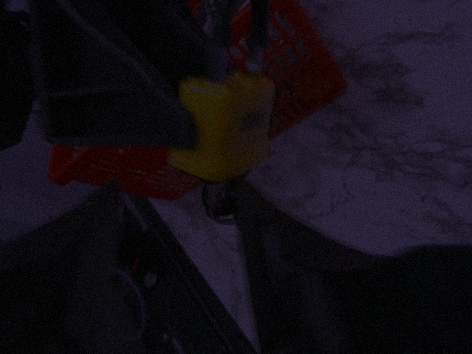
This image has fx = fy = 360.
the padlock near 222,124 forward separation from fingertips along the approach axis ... 5 mm
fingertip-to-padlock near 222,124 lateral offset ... 17 mm to the right
